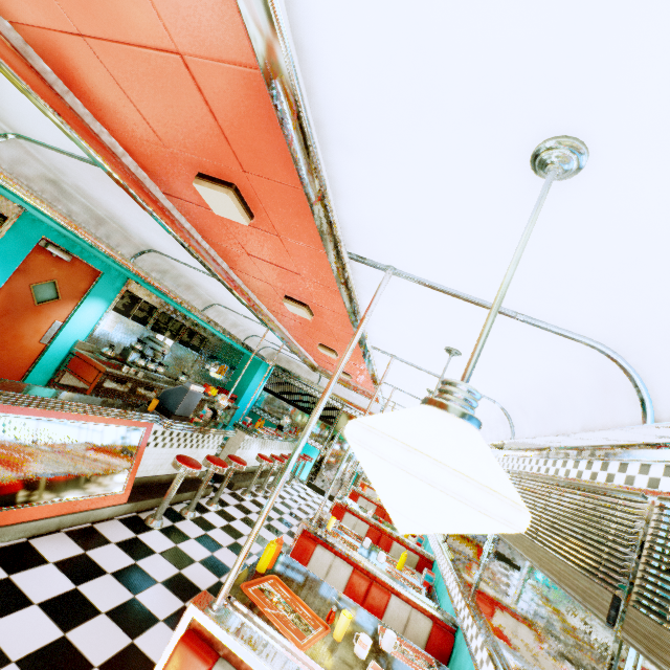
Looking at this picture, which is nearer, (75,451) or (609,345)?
(609,345)

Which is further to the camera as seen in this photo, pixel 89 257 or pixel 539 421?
pixel 89 257

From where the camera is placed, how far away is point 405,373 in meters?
4.45

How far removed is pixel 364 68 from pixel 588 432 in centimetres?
223

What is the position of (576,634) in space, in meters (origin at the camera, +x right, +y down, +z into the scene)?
(1.18, 1.47, 1.64)

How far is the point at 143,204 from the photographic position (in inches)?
118

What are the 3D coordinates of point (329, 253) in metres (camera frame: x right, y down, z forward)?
(-0.04, -0.50, 2.07)

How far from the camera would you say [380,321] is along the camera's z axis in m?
3.07

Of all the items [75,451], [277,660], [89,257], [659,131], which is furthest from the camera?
[89,257]

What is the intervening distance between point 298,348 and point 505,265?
6272mm

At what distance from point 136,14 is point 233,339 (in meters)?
7.35

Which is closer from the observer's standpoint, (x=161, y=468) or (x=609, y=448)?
(x=609, y=448)

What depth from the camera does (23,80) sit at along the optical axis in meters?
2.01

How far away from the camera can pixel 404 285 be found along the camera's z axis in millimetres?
2182

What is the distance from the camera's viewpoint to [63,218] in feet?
13.4

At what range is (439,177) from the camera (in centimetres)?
126

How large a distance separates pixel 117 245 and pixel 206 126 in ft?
12.6

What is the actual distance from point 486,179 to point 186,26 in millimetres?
1316

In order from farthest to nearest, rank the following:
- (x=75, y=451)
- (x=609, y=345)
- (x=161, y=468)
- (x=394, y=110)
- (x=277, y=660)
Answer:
(x=161, y=468)
(x=75, y=451)
(x=609, y=345)
(x=277, y=660)
(x=394, y=110)

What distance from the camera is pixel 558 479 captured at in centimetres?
232

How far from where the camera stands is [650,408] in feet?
5.15

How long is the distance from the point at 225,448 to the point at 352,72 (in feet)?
23.0

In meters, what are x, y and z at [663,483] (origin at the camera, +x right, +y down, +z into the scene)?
(1.44, 0.65, 1.47)
